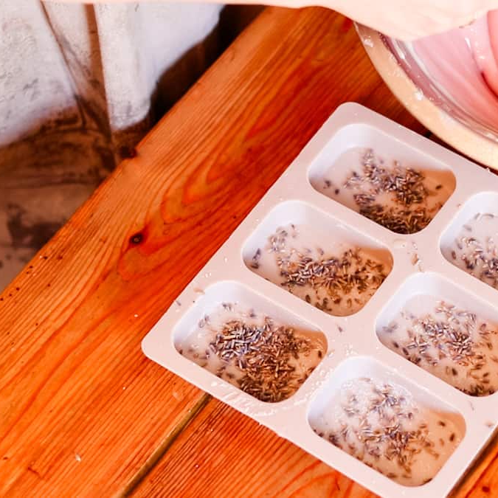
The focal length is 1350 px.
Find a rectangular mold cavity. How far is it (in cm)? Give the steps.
Pixel: (386, 422)
Opposite edges: (320, 388), (451, 454)
Apparent size = sqrt((451 - 320)^2 + (454 - 388)^2) = 147 px
Physical size: about 7.9 cm
Distance from the camera = focal length * physical size / apparent size = 1350 * 7.9 / 147 = 72.6 cm
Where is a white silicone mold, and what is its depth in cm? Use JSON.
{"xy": [389, 299], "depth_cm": 73.6}
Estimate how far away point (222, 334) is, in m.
0.739
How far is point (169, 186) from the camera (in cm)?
77.7
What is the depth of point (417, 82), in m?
0.690
